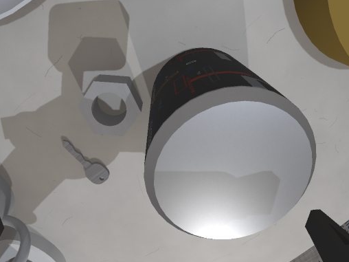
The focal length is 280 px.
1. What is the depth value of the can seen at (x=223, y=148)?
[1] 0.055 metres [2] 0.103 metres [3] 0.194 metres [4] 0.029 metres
2
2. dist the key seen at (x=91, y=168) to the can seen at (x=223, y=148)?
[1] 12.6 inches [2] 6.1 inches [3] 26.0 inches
2
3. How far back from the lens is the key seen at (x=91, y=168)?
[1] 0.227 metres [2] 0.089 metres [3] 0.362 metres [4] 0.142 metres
1
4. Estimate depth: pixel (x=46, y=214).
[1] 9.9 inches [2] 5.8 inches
1
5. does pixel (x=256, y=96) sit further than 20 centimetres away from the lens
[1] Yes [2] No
2
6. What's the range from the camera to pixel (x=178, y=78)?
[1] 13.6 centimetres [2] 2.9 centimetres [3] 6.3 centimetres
1
